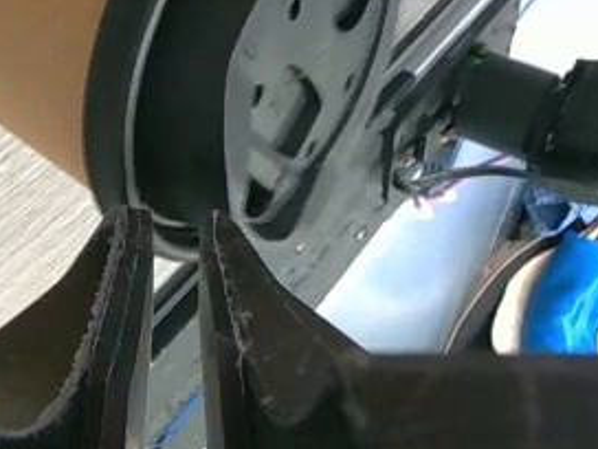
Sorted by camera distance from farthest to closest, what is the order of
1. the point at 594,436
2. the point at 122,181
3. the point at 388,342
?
the point at 388,342 > the point at 122,181 > the point at 594,436

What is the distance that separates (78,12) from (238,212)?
4.6 cm

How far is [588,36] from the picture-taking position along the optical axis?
89.1cm

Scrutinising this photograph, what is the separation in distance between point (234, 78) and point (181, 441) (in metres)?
0.35

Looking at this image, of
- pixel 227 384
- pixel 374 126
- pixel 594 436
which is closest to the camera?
pixel 594 436

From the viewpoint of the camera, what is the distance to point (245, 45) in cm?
14.0

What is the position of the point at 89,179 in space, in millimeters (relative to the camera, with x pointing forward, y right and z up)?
(152, -38, 8)

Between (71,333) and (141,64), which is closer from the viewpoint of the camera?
(71,333)

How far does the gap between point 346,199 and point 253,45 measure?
0.38m

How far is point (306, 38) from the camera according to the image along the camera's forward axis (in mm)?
158

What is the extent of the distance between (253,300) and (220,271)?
1.1 centimetres

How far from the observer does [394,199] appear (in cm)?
59.3

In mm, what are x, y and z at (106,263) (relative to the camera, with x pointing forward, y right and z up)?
(113, -25, -5)

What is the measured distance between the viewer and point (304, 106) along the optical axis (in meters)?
0.17

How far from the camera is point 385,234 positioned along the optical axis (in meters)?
0.63

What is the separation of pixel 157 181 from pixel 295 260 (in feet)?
1.13

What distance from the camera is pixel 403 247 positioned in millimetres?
684

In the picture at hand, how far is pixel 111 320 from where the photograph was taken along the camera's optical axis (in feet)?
0.31

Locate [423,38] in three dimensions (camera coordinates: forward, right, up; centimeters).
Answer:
(53.4, 7.5, 11.4)

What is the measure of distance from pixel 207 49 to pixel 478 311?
34.27 inches

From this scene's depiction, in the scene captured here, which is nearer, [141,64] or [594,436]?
[594,436]

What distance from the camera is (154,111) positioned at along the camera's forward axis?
5.63 inches

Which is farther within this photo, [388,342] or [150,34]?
[388,342]
